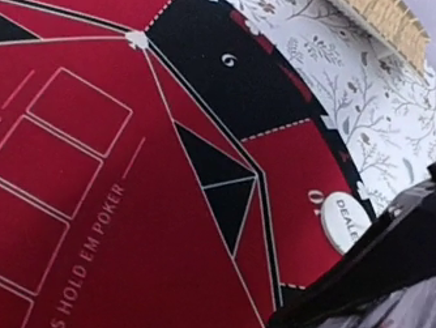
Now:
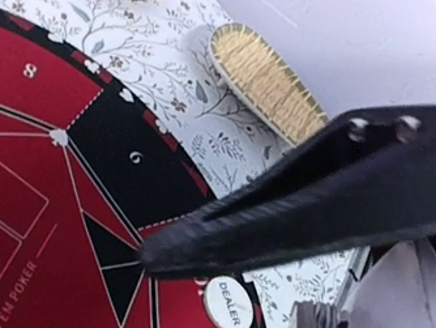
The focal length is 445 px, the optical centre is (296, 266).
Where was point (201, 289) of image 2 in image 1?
[318, 208]
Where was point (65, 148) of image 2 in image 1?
[146, 51]
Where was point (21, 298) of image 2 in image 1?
[107, 231]
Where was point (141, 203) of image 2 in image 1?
[241, 110]
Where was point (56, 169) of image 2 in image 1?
[138, 74]
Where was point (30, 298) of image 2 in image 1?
[119, 229]
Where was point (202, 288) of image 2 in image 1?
[319, 206]
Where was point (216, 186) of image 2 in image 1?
[318, 92]
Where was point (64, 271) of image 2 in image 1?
[159, 193]
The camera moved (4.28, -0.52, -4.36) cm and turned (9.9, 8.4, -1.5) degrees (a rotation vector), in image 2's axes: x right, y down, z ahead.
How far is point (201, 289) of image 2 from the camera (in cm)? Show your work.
Match in image 1: (318, 208)
Lens distortion: small
Without the rotation = (318, 208) rotated by (-9.9, -8.4, 1.5) degrees = (253, 285)
Disparity in x = 253 - 201 = 52 px
Pixels from centre = 253 - 296 = -43 px
Depth = (focal length × move right - pixels from centre × move ahead) / disparity = (445 × 4.28 - (-43) × (-4.36)) / 52 = (1904.6 - 187.48) / 52 = 1717.12 / 52 = 33.0 cm
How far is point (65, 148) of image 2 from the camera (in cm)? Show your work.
Match in image 1: (146, 51)
Lens distortion: too large to triangulate
Depth ≈ 27.5 cm
